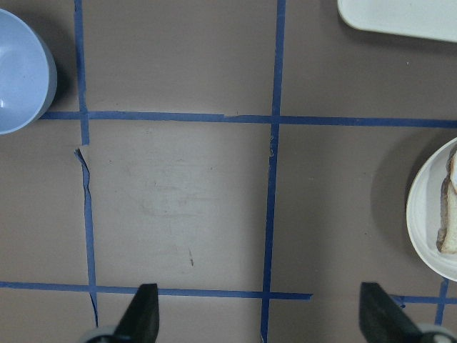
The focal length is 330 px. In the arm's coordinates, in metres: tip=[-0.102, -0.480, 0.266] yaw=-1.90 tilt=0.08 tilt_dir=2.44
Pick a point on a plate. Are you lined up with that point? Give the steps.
Plate: at (424, 198)
Spot straight below the gripper: (245, 179)
Error right in the picture ≈ 0.228 m
Error up in the picture ≈ -0.025 m
Picture right, in the arm's axes = (cos(yaw), sin(yaw)) = (cos(-1.90), sin(-1.90)) = (-0.323, -0.946)
Picture up, in the arm's axes = (-sin(yaw), cos(yaw)) = (0.946, -0.323)
Move = error right × picture right + error up × picture up = 0.228 × (-0.323, -0.946) + (-0.025) × (0.946, -0.323) = (-0.097, -0.208) m
Target = tip + move = (-0.102, -0.480) + (-0.097, -0.208) = (-0.199, -0.688) m
Distance to move = √((-0.097)² + (-0.208)²) = 0.230 m
Lined up (within 0.02 m)? 0.230 ≥ 0.02, so no
